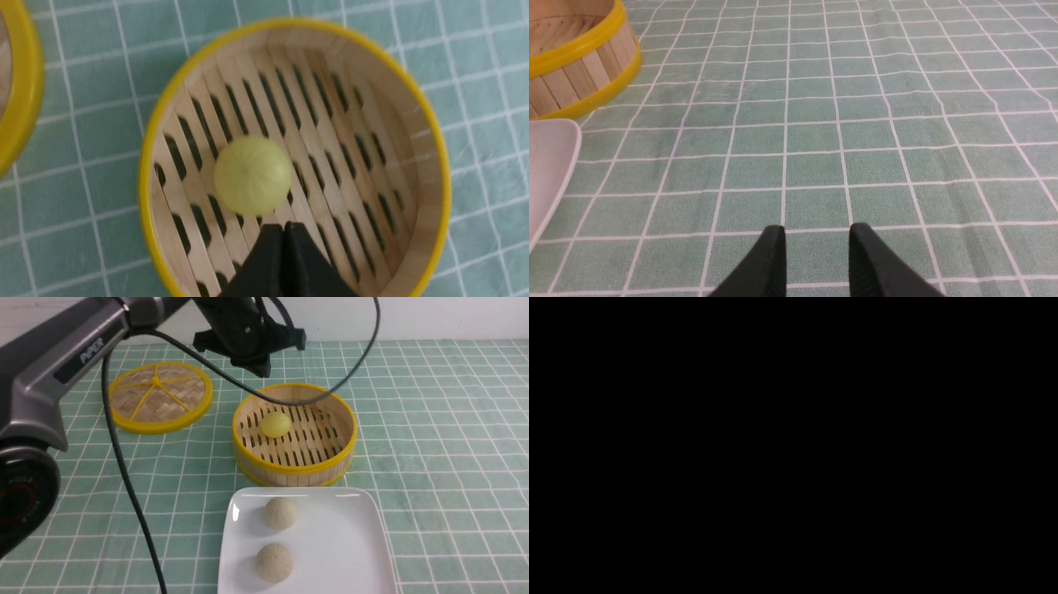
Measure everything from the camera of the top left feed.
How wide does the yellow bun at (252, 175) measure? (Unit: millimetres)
Around 55 millimetres
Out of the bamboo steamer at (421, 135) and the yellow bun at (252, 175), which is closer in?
The yellow bun
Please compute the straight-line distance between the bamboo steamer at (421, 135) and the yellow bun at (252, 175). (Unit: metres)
Around 0.138 metres
